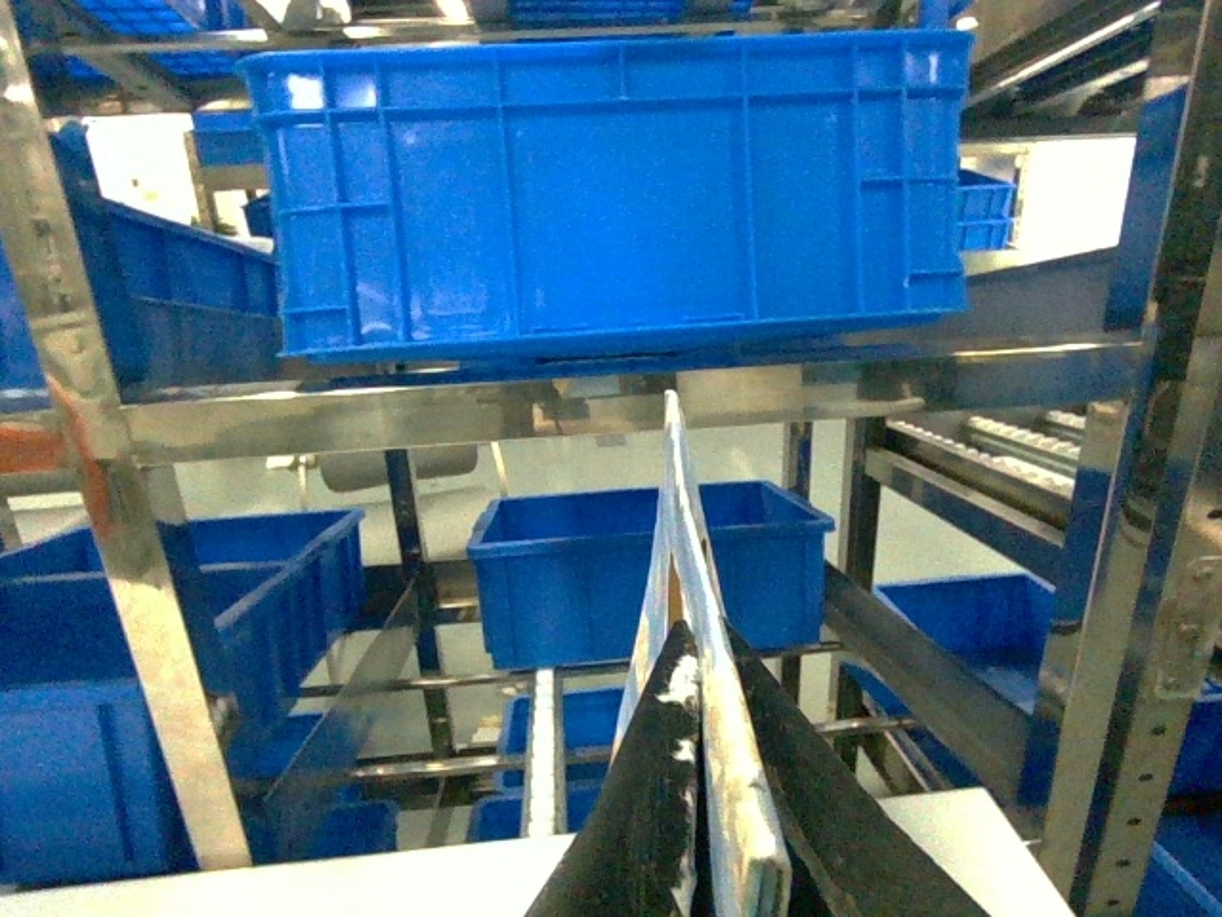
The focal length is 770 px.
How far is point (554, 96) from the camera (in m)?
0.412
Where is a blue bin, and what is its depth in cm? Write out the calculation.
Position in the image: (652, 195)
Opposite edges: (274, 208), (957, 187)
Size in pixels = √((957 - 274)² + (208 - 187)²) = 683 px
True size ≈ 38.7 cm
Distance from the camera = focal length × true size / size in pixels = 770 × 38.7 / 683 = 43.6 cm
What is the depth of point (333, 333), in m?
0.426
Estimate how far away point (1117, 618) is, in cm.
56.2
